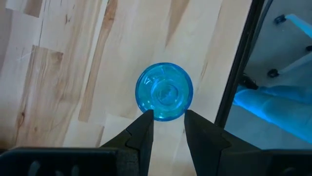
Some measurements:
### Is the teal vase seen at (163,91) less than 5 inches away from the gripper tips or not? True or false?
True.

